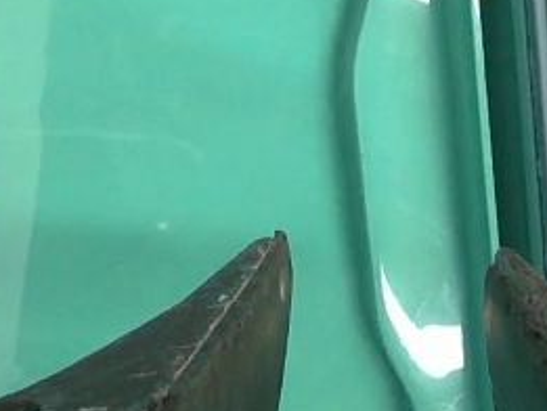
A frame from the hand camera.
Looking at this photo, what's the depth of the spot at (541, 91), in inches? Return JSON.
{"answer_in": 7.0}

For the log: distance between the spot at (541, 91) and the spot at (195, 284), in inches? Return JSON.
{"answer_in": 3.8}

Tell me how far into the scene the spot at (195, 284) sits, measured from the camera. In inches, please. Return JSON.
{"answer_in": 8.4}

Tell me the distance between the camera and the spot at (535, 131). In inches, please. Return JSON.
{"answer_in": 7.1}

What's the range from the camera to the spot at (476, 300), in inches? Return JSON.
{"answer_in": 8.2}

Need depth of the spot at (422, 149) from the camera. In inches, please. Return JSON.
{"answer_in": 8.0}

